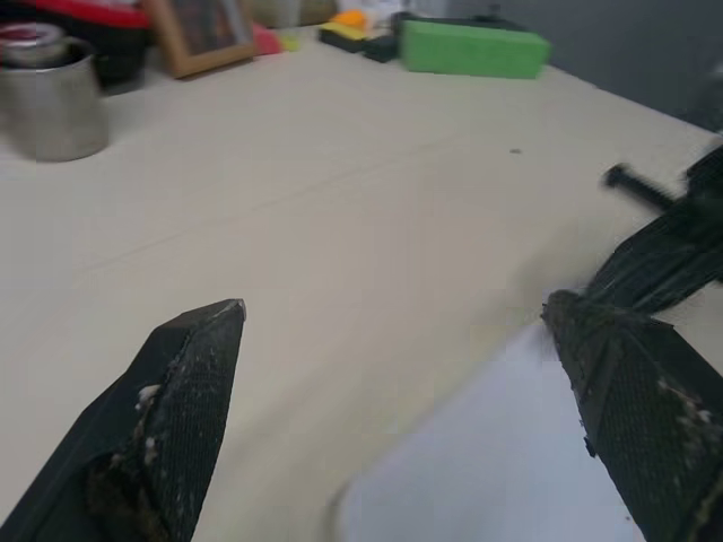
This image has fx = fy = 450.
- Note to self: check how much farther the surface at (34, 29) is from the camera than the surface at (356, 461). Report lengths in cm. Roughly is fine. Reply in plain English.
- Around 13 cm, I think.
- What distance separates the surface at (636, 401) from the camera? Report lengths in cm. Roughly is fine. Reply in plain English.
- Maybe 7 cm.
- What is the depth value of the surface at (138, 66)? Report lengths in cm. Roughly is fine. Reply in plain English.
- 43 cm from the camera.
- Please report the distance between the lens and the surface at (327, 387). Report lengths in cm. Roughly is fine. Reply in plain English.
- 22 cm from the camera.
